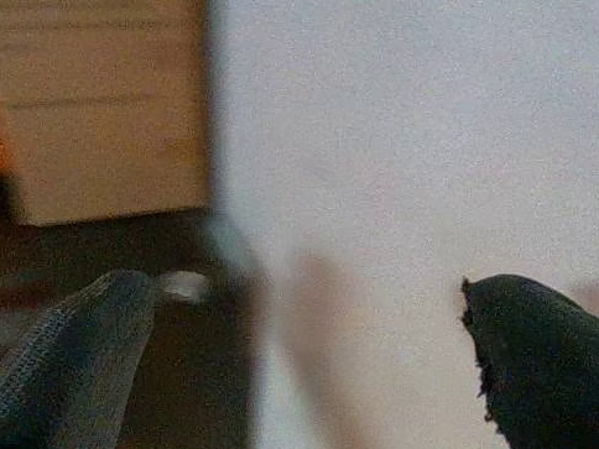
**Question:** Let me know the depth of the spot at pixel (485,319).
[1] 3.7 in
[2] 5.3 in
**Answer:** [1] 3.7 in

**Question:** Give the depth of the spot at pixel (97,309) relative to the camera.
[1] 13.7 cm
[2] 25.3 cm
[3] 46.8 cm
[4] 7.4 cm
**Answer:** [4] 7.4 cm

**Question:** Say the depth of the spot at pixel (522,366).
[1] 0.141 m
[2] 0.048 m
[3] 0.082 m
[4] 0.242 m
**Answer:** [3] 0.082 m

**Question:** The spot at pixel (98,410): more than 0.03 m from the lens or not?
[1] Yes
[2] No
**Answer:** [1] Yes

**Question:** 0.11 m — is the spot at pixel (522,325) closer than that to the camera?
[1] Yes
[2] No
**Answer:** [1] Yes

